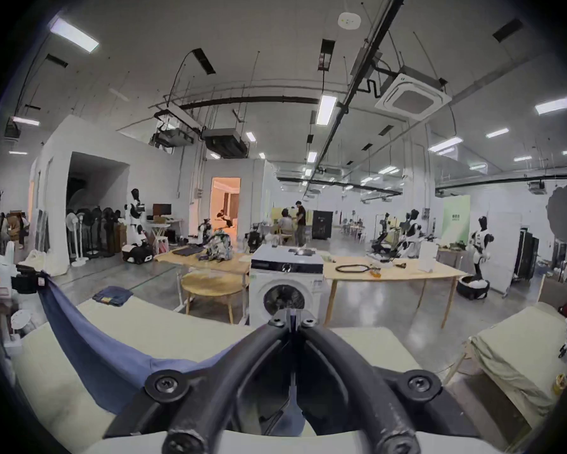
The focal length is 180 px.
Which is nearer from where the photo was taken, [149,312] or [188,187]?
[149,312]

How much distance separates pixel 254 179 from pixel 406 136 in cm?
588.3

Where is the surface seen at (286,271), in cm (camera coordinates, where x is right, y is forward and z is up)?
(1.8, 135.2, -34.2)

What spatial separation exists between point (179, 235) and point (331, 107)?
571.9 cm

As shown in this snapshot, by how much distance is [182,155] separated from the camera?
5.429m

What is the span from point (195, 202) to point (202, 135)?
2322 millimetres

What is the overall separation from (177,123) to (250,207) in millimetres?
3871

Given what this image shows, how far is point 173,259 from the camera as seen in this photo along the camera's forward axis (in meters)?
1.475

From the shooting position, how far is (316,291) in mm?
1363

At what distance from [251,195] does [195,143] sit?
2.766 meters

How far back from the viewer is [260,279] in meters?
1.372

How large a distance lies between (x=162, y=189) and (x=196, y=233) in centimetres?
195.8

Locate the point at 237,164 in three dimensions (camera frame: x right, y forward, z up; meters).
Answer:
(-1.667, 6.142, 2.265)

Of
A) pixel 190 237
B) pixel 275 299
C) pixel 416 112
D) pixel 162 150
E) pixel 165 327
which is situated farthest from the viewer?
pixel 162 150

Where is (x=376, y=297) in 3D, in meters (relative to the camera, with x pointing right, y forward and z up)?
(1.524, 2.536, -1.153)

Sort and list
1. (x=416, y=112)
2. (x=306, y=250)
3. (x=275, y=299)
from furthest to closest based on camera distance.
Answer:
(x=416, y=112), (x=306, y=250), (x=275, y=299)

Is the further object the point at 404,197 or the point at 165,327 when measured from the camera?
the point at 404,197

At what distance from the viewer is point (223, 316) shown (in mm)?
1782

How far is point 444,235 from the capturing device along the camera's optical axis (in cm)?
349.5

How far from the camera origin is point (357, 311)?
2.124 meters

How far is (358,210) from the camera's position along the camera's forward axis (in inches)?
285.06

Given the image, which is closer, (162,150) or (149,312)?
(149,312)

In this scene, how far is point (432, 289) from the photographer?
259.3 centimetres
